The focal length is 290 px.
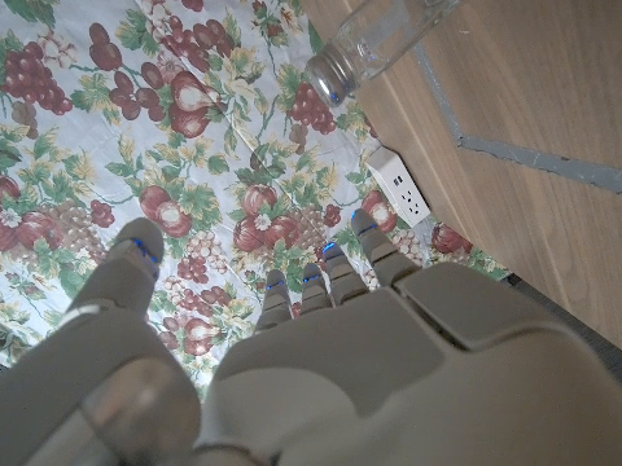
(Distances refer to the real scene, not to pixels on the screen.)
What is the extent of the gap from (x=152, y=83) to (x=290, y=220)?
311 millimetres

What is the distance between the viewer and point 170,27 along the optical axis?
430 millimetres

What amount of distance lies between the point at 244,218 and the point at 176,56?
260 mm

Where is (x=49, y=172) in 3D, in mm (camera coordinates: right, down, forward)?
(-427, -90, 460)

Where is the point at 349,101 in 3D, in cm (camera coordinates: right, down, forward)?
(6.8, -21.7, 53.0)

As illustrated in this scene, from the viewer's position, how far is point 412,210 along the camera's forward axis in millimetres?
554

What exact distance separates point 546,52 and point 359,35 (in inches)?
3.98

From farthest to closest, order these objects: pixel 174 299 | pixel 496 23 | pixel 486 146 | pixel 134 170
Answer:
pixel 174 299, pixel 134 170, pixel 486 146, pixel 496 23

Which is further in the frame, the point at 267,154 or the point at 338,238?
the point at 338,238

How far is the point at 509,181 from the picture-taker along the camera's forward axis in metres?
0.271

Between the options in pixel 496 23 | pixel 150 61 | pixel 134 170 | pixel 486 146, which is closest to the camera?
pixel 496 23

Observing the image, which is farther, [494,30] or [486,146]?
[486,146]

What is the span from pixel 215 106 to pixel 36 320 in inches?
20.11

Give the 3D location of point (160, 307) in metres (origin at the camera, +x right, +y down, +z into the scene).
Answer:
(-0.305, 0.139, 0.571)

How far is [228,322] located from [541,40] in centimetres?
61.0

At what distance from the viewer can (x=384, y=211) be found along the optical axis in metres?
0.625

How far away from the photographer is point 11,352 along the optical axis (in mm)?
541

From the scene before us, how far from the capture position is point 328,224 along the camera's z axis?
60.3cm

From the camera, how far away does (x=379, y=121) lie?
19.38 inches

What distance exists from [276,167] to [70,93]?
1.081 ft

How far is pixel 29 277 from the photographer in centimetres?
50.7

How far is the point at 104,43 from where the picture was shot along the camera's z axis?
1.376ft

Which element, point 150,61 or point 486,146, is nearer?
point 486,146
